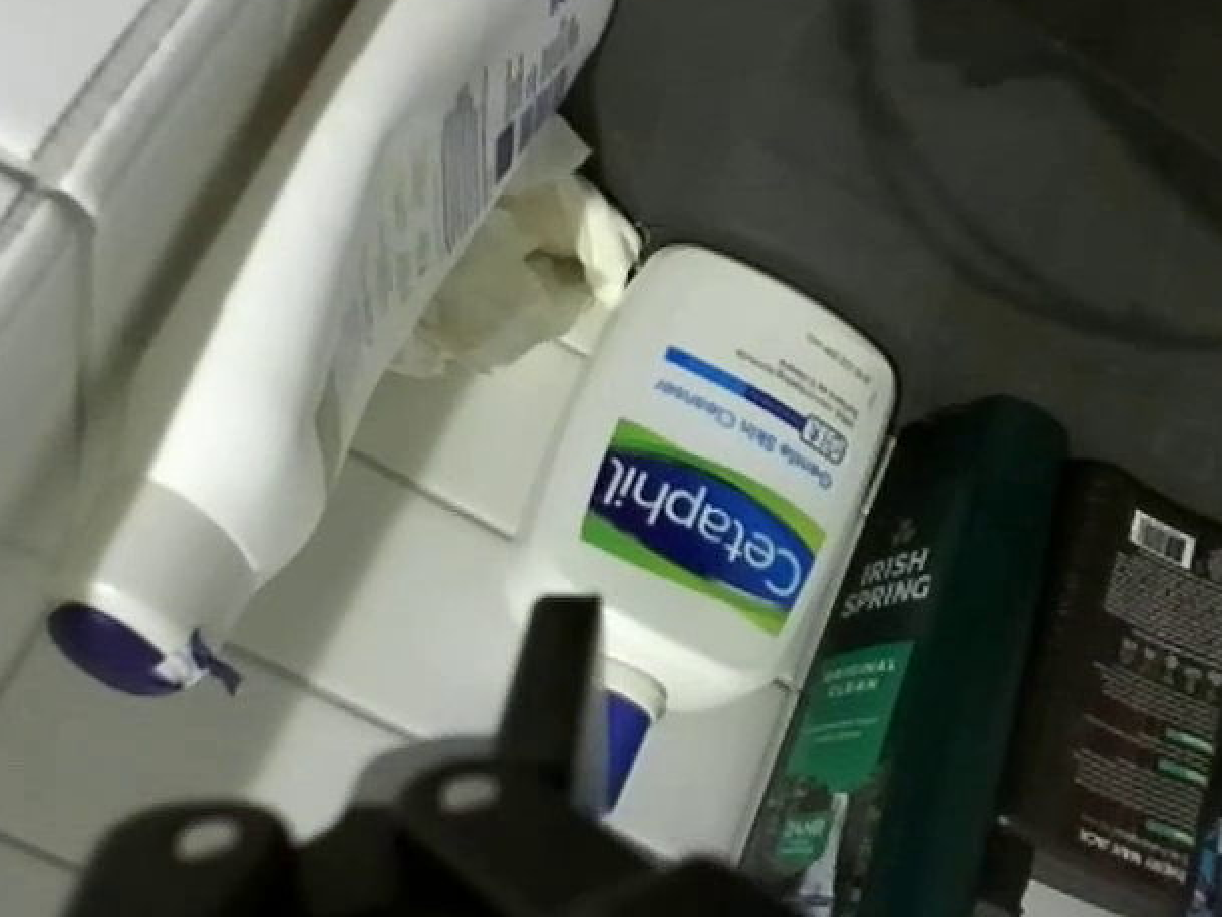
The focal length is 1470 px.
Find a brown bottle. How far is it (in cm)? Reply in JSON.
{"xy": [1144, 681], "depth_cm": 47.8}
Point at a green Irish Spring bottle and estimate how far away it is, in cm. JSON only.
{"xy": [932, 639], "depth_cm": 45.4}
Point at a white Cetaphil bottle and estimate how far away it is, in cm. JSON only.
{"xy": [711, 460], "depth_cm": 44.5}
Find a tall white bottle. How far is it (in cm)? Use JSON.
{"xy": [412, 177], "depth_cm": 33.3}
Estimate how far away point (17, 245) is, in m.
0.218
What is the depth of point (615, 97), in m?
0.427
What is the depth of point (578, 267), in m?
0.476
